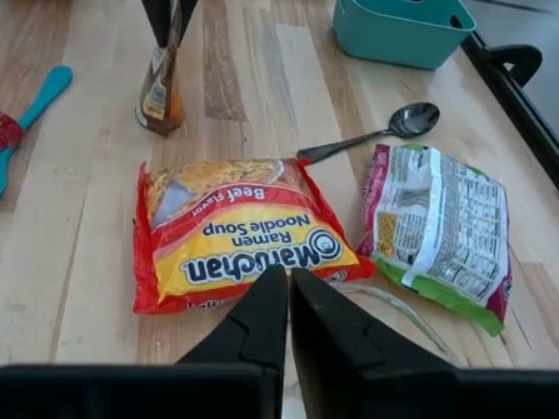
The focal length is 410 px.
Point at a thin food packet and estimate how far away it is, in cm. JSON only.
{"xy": [235, 218], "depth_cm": 25.3}
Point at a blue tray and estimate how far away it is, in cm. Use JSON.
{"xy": [394, 30], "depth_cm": 44.7}
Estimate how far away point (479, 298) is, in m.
0.276
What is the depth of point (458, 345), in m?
0.281
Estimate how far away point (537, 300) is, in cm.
32.0
